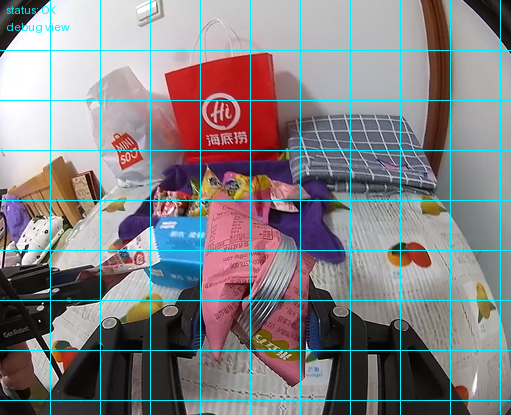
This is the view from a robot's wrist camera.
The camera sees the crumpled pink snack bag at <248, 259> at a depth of 8.8 cm.
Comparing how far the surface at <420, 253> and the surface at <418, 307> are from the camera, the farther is the surface at <420, 253>.
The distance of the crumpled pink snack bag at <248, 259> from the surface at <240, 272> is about 0.7 cm.
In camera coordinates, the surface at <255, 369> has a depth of 16.5 cm.
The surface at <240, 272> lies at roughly 8.4 cm from the camera.
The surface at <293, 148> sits 42.7 cm from the camera.
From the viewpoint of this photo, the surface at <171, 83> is 37.7 cm away.
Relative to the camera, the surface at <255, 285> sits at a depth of 8.0 cm.
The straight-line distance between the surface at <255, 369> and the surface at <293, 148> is 39.8 cm.
